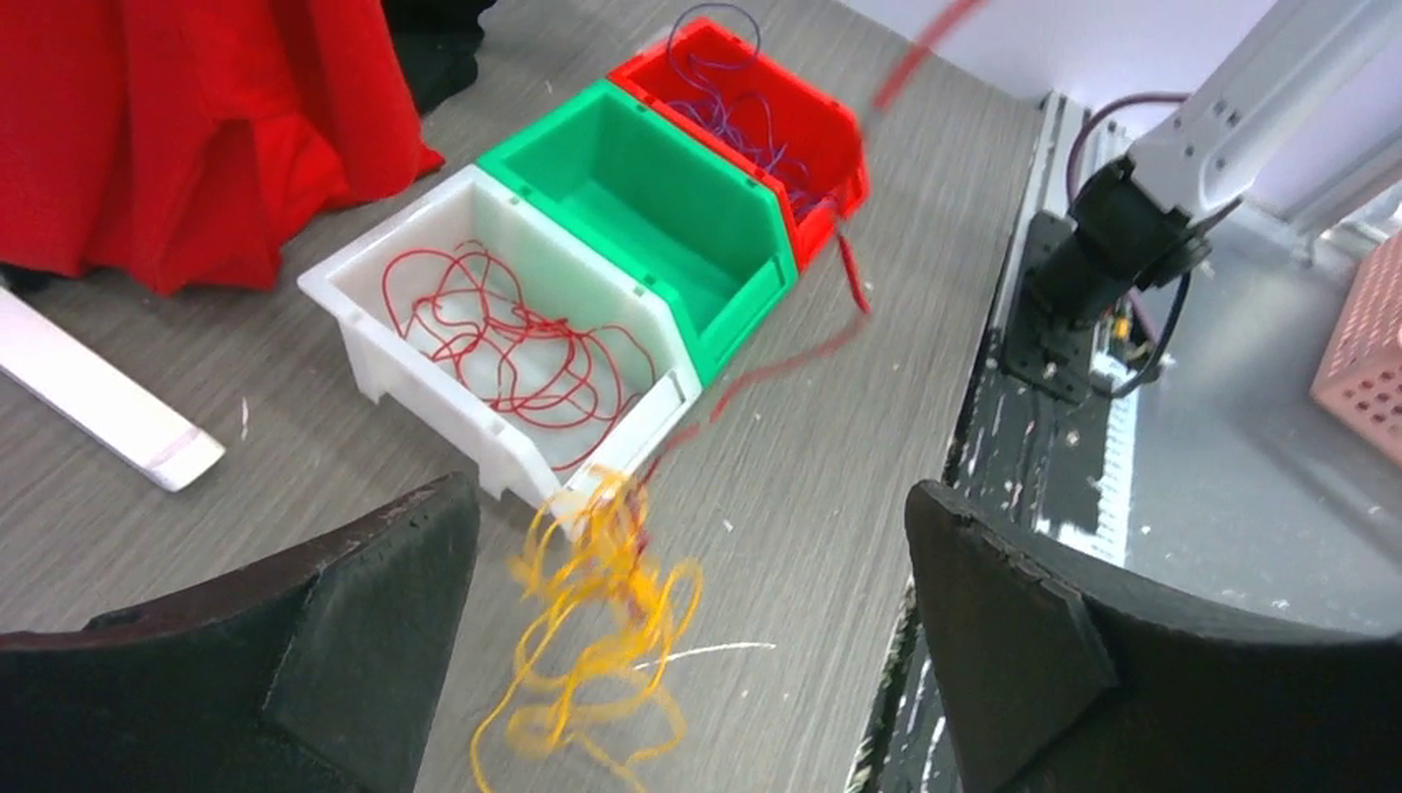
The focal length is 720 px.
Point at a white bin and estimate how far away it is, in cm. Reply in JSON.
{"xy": [576, 288], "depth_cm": 41.1}
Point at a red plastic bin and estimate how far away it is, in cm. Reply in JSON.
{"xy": [815, 128], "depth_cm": 53.1}
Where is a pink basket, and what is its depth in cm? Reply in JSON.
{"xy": [1356, 389], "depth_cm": 58.4}
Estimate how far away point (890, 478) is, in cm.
46.8
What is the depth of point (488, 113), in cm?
53.5
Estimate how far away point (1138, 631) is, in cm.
7.0
